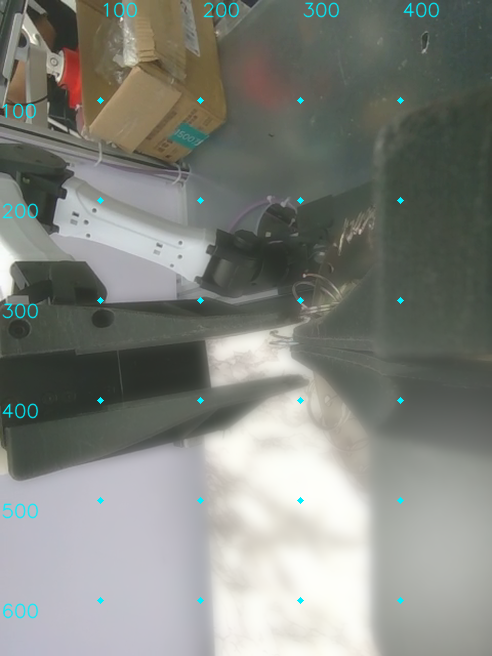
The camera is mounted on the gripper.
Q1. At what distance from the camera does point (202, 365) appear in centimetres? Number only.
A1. 22.2

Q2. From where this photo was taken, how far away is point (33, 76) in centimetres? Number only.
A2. 74.0

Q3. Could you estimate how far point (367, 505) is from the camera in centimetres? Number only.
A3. 52.3

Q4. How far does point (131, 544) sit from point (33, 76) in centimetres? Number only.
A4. 89.4

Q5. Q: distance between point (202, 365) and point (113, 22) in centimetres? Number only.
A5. 83.5

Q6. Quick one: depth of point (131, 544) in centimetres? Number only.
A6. 74.6

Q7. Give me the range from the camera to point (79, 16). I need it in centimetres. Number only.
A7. 74.5

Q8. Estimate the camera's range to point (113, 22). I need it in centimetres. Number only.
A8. 75.4

